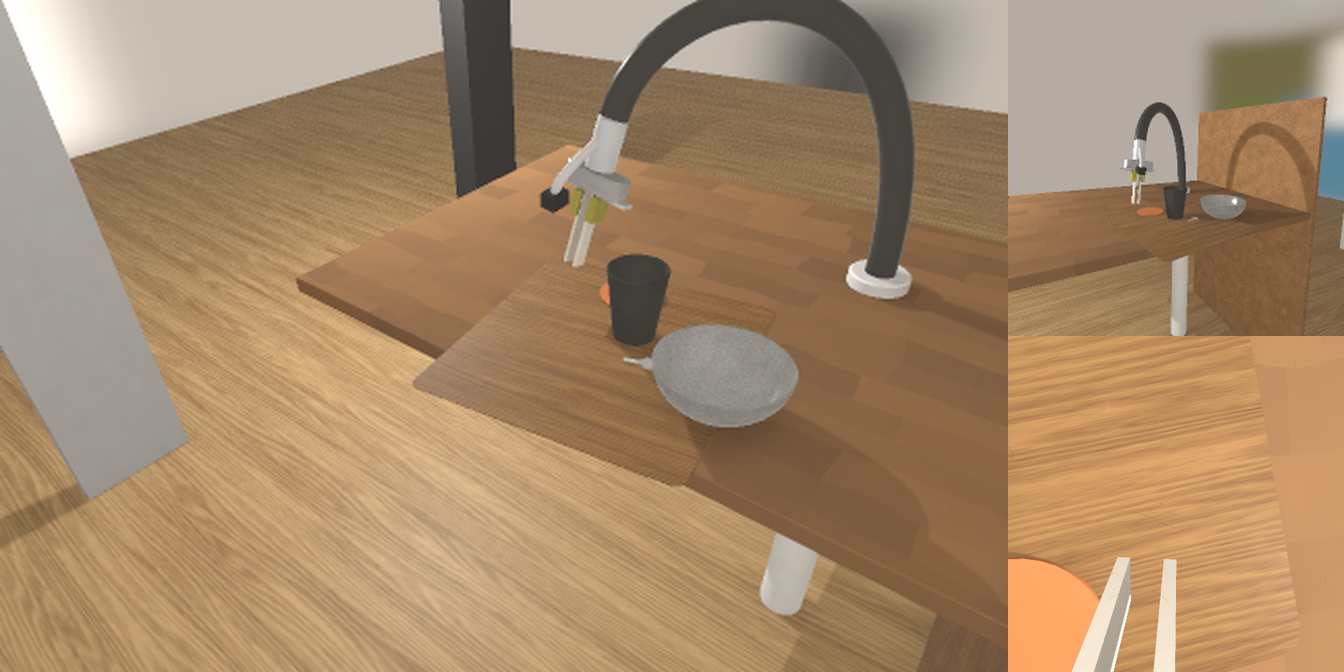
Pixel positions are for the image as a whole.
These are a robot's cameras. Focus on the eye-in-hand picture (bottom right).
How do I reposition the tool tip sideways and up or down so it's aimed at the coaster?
About 3.4 inches left and 2.3 inches down.
